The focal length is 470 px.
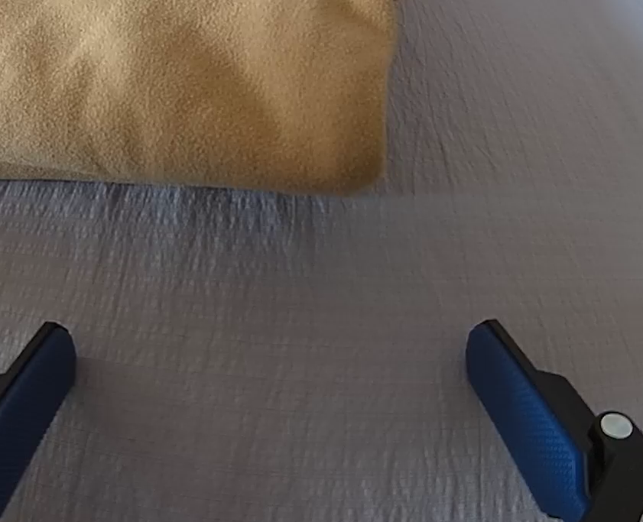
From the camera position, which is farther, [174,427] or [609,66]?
[609,66]

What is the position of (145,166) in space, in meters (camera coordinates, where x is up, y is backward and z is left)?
(0.023, -0.112, 0.045)

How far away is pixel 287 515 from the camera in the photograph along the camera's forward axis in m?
0.101

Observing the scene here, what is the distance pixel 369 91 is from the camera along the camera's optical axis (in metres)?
0.116

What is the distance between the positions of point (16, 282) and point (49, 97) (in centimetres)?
5.7

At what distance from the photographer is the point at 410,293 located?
14.0 cm

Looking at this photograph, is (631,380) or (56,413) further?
(631,380)

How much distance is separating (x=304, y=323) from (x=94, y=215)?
0.076 metres

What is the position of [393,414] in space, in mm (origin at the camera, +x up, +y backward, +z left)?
(-41, -120, -19)

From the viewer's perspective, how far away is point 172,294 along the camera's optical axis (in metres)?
0.130

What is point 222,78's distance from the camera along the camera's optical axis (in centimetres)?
11.0

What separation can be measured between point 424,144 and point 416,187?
0.023 metres

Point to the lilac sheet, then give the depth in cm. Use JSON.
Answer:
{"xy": [581, 158], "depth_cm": 18.2}

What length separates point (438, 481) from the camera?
111mm

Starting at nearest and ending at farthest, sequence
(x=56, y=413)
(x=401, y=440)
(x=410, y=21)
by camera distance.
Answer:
(x=56, y=413)
(x=401, y=440)
(x=410, y=21)

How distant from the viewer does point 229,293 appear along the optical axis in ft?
0.437

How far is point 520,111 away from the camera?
0.193m

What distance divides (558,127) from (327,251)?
12.9cm
